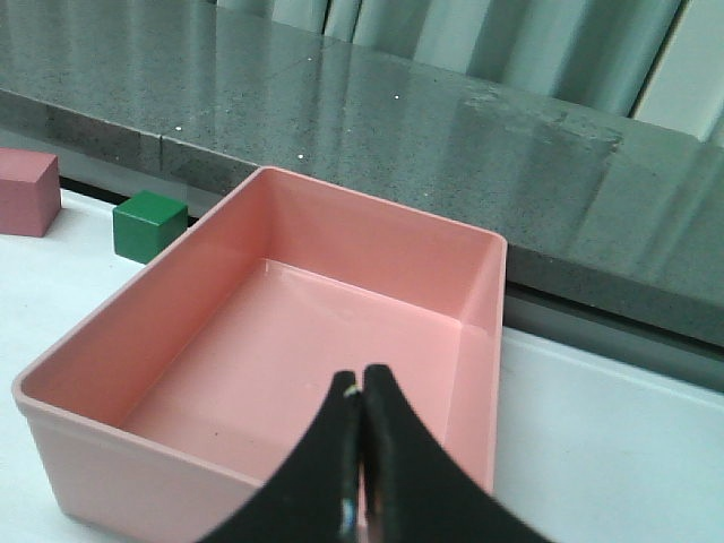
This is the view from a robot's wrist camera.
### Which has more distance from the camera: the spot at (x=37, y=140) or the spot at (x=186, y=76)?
the spot at (x=186, y=76)

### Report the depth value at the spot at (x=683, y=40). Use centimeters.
95.8 cm

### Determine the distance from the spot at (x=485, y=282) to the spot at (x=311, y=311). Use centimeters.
16.0 cm

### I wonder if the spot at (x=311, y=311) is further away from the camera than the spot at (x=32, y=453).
yes

